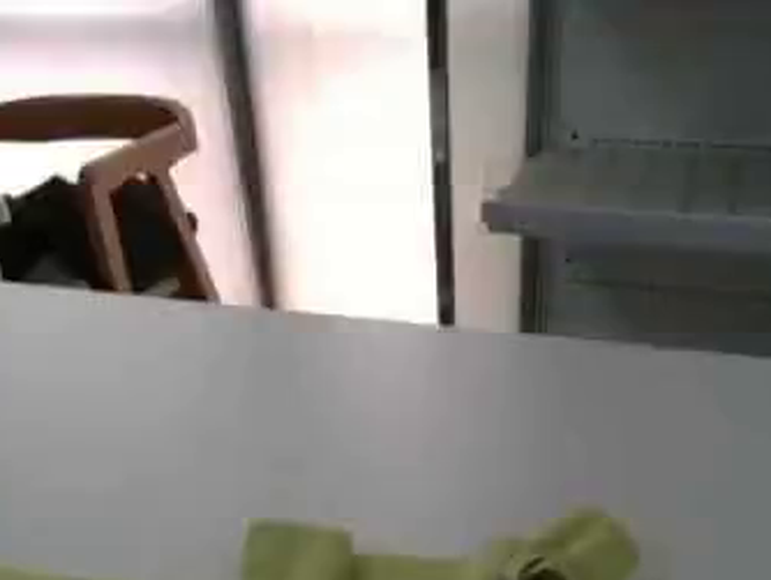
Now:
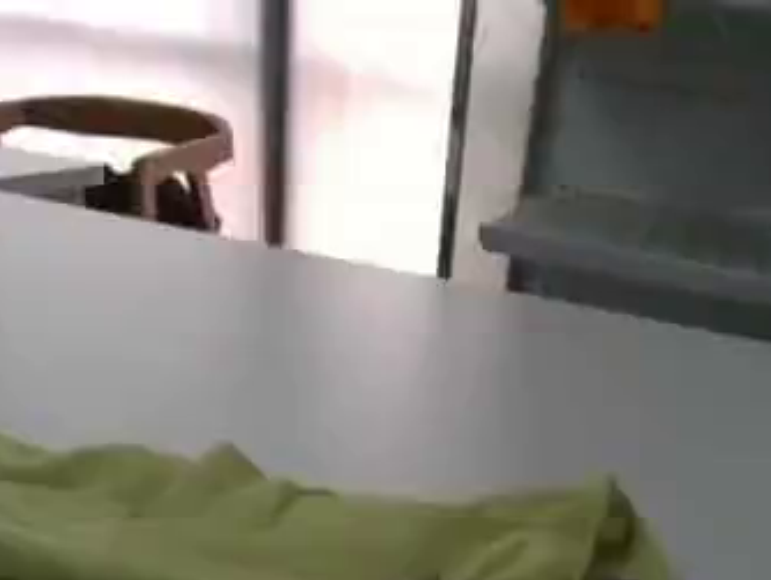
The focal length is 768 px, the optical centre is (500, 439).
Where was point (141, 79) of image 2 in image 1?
[89, 69]
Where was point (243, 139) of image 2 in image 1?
[209, 123]
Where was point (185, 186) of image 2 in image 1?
[147, 185]
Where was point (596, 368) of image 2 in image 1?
[675, 488]
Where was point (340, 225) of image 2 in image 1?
[328, 206]
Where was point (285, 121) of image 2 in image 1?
[251, 96]
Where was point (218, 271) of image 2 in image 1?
[105, 367]
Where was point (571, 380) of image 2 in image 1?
[639, 525]
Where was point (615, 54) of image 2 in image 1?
out of view
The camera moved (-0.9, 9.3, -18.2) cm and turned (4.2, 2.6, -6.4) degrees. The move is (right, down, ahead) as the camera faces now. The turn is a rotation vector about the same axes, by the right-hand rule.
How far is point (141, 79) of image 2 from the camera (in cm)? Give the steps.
Same point in image 1: (89, 69)
Lens distortion: small
Without the rotation = (89, 69) rotated by (-4.2, -2.6, 6.4) degrees = (99, 84)
Parallax in x = 99 - 141 = -42 px
Pixels from centre = 99 - 500 = -401 px
Depth = (focal length * move right - pixels from centre * move ahead) / parallax = (768 * (-0.9) - (-401) * (-18.2)) / (-42) = (-691.2 - 7298.2) / (-42) = -7989.4 / (-42) = 190.2 cm
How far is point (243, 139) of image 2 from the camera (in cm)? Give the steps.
Same point in image 1: (209, 123)
Lens distortion: small
Without the rotation = (209, 123) rotated by (-4.2, -2.6, 6.4) degrees = (211, 151)
Parallax in x = 211 - 243 = -32 px
Pixels from centre = 211 - 500 = -289 px
Depth = (focal length * move right - pixels from centre * move ahead) / parallax = (768 * (-0.9) - (-289) * (-18.2)) / (-32) = (-691.2 - 5259.8) / (-32) = -5951 / (-32) = 186.0 cm
